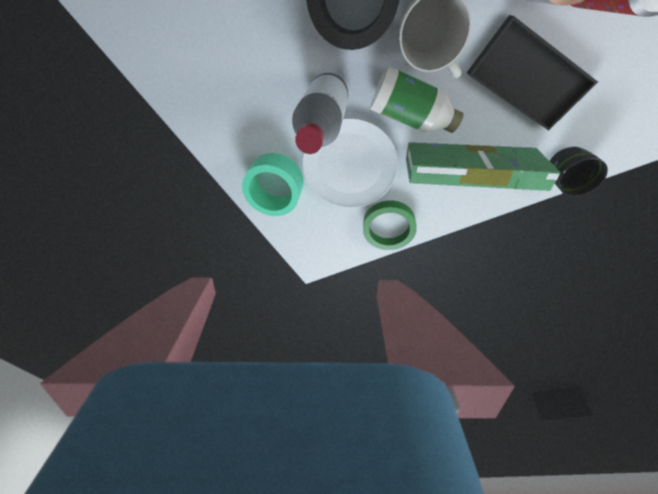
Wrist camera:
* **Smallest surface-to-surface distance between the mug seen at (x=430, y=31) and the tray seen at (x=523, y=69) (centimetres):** 3.0
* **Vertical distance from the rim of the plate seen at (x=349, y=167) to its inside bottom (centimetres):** 0.9
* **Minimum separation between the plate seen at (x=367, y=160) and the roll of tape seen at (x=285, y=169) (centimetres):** 0.7
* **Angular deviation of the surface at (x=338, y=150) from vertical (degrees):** 90
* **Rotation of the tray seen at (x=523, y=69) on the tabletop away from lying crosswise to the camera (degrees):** 28
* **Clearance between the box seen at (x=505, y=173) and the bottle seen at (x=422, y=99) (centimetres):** 2.8
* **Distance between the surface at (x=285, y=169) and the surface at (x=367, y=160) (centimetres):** 13.9
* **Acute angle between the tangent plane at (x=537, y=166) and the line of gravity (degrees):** 0
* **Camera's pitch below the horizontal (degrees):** 50
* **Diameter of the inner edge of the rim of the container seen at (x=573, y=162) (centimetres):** 5.9
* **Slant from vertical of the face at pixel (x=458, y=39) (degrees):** 3
